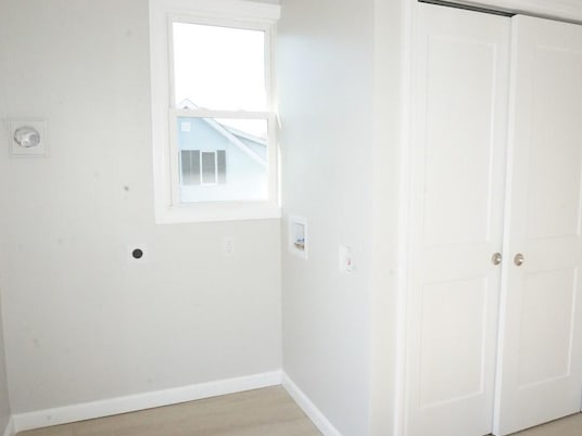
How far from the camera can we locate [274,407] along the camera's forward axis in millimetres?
2868

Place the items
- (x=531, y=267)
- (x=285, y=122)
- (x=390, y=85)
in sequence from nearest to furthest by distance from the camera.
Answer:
1. (x=390, y=85)
2. (x=531, y=267)
3. (x=285, y=122)

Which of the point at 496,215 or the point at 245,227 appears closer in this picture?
the point at 496,215

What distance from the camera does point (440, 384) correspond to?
2297mm

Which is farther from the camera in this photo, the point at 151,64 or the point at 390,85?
the point at 151,64

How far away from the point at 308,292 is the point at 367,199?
0.84m

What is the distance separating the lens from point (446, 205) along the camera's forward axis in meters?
2.20

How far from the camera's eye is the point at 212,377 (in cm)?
301

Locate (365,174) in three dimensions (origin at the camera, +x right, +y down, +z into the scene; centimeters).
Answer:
(33, -19, 209)

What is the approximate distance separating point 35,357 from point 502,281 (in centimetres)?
251

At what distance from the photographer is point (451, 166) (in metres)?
2.19

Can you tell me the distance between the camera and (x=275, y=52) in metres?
2.99

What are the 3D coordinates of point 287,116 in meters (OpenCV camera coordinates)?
(-0.02, -0.61, 2.88)

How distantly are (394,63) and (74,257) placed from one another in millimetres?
1952

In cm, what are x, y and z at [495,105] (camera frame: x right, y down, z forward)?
(97, -53, 227)

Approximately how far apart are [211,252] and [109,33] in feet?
4.42

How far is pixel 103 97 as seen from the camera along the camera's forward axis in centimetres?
262

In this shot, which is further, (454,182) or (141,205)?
(141,205)

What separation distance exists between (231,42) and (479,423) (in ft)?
8.38

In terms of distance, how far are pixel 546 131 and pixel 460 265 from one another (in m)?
0.82

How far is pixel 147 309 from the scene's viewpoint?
282 centimetres

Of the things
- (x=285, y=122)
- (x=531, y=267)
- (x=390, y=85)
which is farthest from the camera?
(x=285, y=122)

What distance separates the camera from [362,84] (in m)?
2.09
